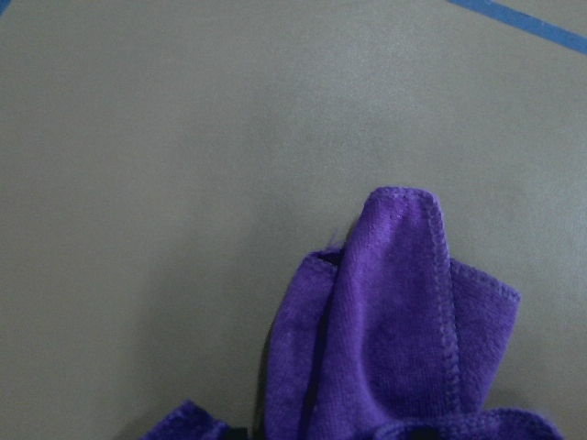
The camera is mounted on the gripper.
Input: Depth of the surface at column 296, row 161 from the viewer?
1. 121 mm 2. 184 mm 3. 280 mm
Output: 2. 184 mm
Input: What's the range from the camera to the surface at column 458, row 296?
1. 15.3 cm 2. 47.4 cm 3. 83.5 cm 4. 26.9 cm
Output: 1. 15.3 cm
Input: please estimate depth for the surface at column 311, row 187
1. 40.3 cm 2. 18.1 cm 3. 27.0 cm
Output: 2. 18.1 cm
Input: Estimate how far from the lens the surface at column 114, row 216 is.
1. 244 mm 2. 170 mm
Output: 2. 170 mm
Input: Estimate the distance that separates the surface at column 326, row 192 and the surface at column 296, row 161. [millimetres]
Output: 19 mm
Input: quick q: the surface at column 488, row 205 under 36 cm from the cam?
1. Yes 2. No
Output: 1. Yes
